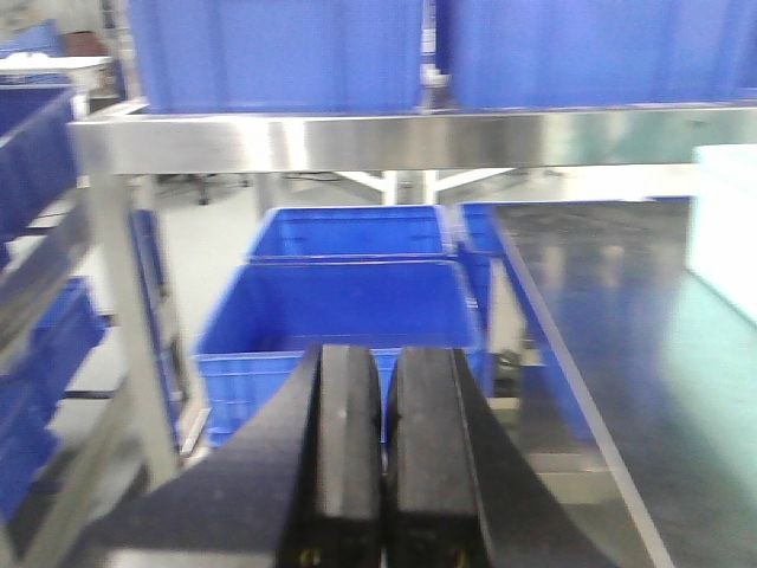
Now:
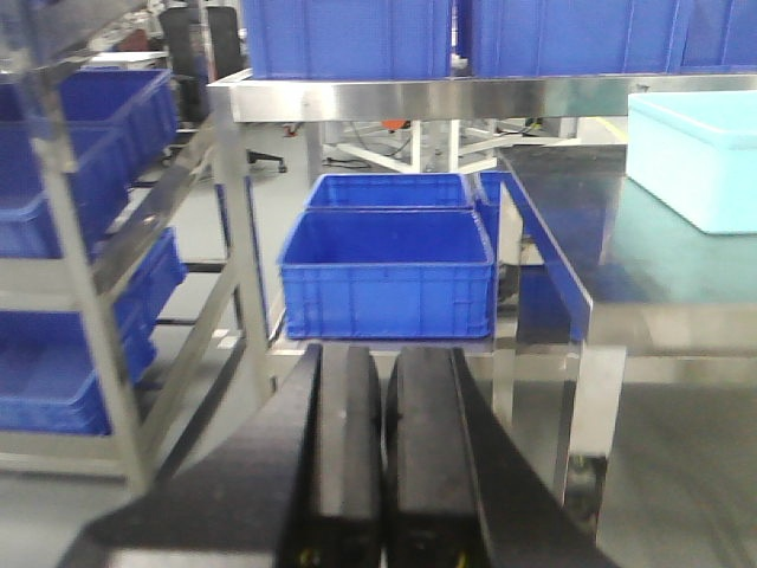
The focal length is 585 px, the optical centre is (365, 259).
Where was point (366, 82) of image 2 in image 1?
[304, 116]
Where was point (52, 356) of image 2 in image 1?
out of view
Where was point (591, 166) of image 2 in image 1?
[633, 243]
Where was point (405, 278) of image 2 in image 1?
hidden
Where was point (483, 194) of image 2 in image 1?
[466, 234]
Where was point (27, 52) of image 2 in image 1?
out of view
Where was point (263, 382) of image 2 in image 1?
hidden
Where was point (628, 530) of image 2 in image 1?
out of view
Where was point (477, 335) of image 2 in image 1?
hidden
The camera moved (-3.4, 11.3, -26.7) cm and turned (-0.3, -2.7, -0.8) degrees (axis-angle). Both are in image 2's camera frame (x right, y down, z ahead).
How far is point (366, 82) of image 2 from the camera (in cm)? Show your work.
Match in image 1: (304, 116)
Lens distortion: small
Without the rotation = (304, 116) rotated by (0.3, 2.7, 0.8) degrees = (334, 113)
Shift in x = 334 − 366 = -32 px
Pixels from centre = 334 − 365 = -31 px
Depth = (focal length × move right − pixels from centre × move ahead) / shift = (585 × (-3.4) − (-31) × (-26.7)) / (-32) = (-1989 − 827.7) / (-32) = -2816.7 / (-32) = 88.0 cm
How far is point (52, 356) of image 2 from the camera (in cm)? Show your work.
Match in image 1: out of view, so can't triangulate
Depth ≈ 146.5 cm
